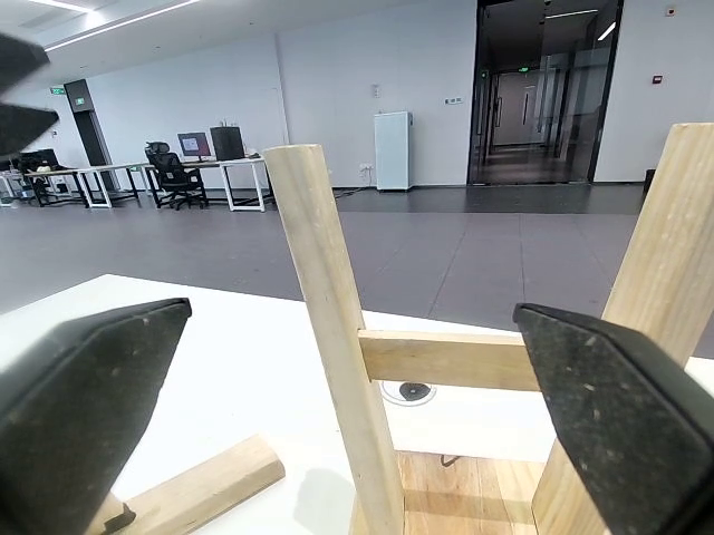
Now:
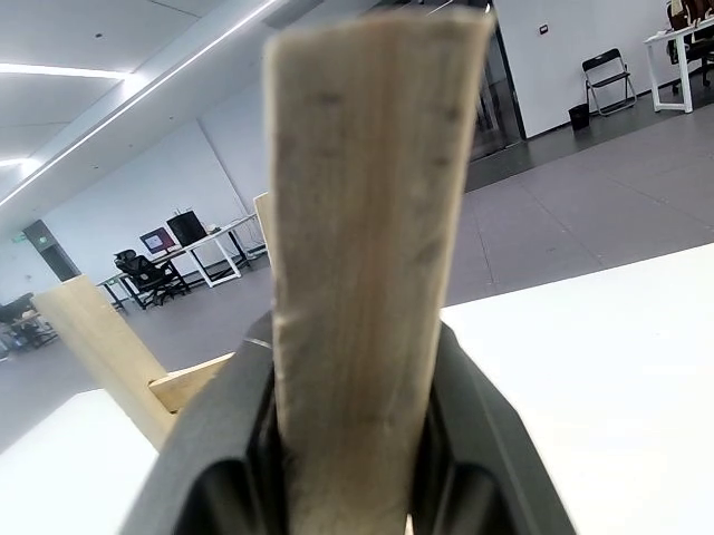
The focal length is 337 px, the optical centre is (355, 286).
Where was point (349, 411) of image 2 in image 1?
moved
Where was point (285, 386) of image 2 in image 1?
moved
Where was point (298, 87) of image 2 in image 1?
moved
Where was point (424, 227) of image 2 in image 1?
moved
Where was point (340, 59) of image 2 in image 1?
moved
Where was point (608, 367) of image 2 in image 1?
out of view
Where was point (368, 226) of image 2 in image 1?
moved
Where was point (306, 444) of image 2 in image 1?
moved
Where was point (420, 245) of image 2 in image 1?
moved
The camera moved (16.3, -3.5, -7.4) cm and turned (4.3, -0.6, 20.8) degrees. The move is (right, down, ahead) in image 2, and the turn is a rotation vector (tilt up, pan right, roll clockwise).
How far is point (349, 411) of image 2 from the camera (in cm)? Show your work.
Same point in image 1: it moved, so can't triangulate
Estimated depth ≈ 5.8 cm
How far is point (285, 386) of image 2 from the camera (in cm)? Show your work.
Same point in image 1: it moved, so can't triangulate
Estimated depth ≈ 5.8 cm
